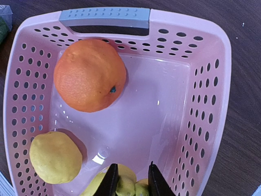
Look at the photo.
Point (125, 31) is less than 30 cm from camera, true?
Answer: Yes.
Give me the difference in range between the yellow lemon at (55, 156) and the orange ball at (89, 75), the first being farther. Give it in centimetres. Reply in plain English.
Answer: The depth of the yellow lemon at (55, 156) minus the depth of the orange ball at (89, 75) comes out to 2.1 cm.
What's the distance to point (52, 67) from the camera position (centimetres)? Reply in plain English.
Answer: From the lens, point (52, 67) is about 17.7 cm away.
How far does point (204, 182) lie from the point of view of this shot (centimetres)? Reply in plain English.
Answer: In this image, the depth of point (204, 182) is roughly 8.5 cm.
